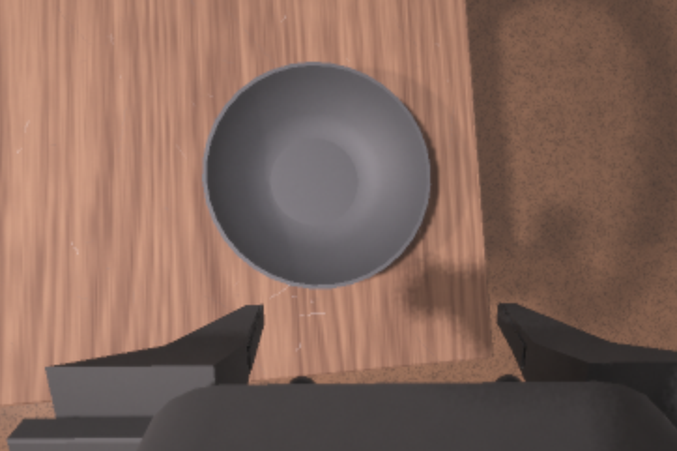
From the jaws, how far left or right is the bowl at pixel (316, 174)? -> Around 0.033 metres left.
Relative move from jaws to the spot at pixel (393, 354)? -> It's 0.032 metres right, 0.183 metres down and 0.252 metres forward.
How far to the side of the end effector does the spot at pixel (122, 300) lie? -> Probably 0.184 metres left.
What lateral offset separates the spot at pixel (49, 304) from the gripper's fingertips? -> Roughly 0.235 metres left.
What's the forward offset of the bowl from the fingertips along the tool axis? -> About 0.300 metres along the axis.
